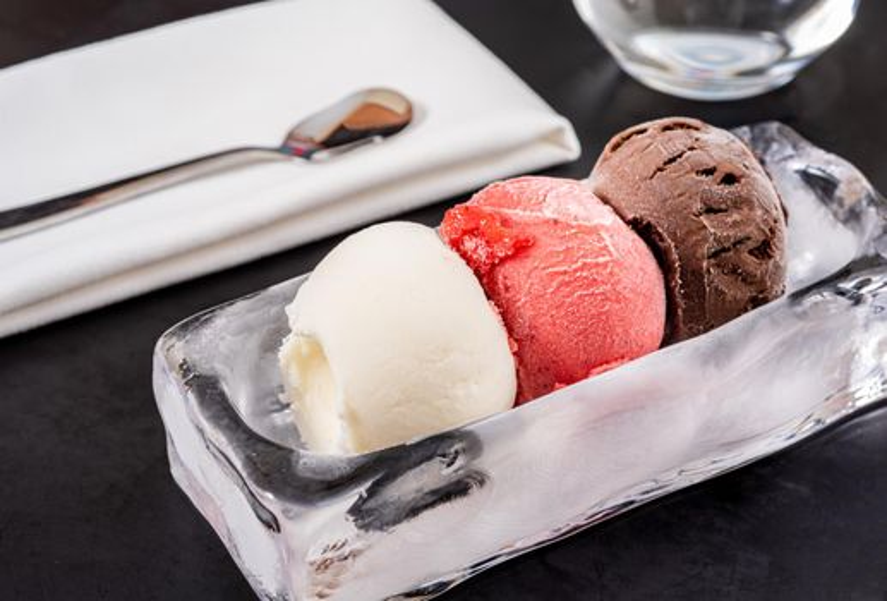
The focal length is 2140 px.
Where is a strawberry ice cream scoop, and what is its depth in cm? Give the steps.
Position in the image: (560, 279)
Edge pixels: (484, 189), (630, 359)
Size in the image = √((630 − 484)² + (359 − 189)²) = 224 px
Physical size ≈ 5.1 cm
Distance from the camera = focal length × physical size / size in the image = 2140 × 5.1 / 224 = 48.7 cm
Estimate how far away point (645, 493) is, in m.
0.495
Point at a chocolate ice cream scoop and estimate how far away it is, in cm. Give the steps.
Position in the image: (699, 217)
Edge pixels: (642, 124), (752, 308)
Size in the image = √((752 − 642)² + (308 − 124)²) = 214 px
Physical size ≈ 5.0 cm
Distance from the camera = focal length × physical size / size in the image = 2140 × 5.0 / 214 = 50.0 cm
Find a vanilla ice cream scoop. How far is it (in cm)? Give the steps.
Position in the image: (392, 344)
Edge pixels: (292, 404), (481, 289)
Size in the image = √((481 − 292)² + (404 − 289)²) = 221 px
Physical size ≈ 4.8 cm
Distance from the camera = focal length × physical size / size in the image = 2140 × 4.8 / 221 = 46.5 cm
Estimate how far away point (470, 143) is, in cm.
60.4
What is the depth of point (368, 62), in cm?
65.1
